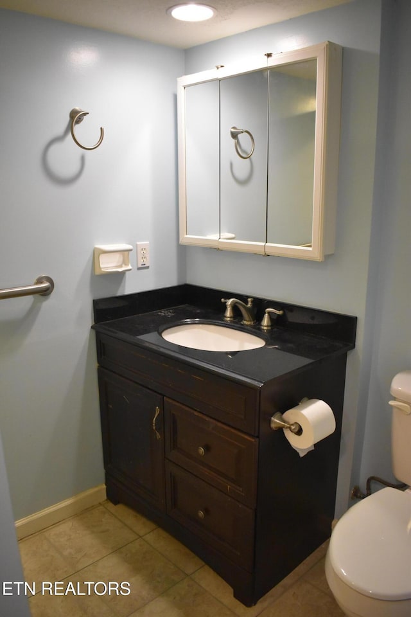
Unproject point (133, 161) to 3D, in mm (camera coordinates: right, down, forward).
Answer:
(-316, -642, 2176)

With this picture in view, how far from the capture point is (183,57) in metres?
2.27

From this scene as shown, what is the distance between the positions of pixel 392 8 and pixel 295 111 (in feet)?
1.43

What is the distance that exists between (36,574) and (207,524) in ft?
2.28

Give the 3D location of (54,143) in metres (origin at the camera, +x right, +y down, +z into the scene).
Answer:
(-0.58, -0.64, 1.92)

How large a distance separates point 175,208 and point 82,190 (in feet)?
1.65

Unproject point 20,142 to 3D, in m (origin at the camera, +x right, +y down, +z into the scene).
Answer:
(-0.68, -0.61, 1.84)

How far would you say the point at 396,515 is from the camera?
155 centimetres

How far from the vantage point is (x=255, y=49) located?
1973 millimetres

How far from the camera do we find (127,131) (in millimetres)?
2131

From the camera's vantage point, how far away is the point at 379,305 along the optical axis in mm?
1874

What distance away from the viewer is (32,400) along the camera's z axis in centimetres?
204

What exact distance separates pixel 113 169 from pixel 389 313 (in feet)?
4.15

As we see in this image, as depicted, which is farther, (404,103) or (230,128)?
(230,128)

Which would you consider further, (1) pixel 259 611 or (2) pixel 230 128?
(2) pixel 230 128

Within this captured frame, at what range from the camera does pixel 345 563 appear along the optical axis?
138cm

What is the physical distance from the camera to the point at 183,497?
1.92 m

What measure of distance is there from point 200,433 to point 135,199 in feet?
3.52

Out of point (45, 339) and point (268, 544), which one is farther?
point (45, 339)

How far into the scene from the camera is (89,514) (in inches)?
88.8

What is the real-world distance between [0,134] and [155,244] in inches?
31.9
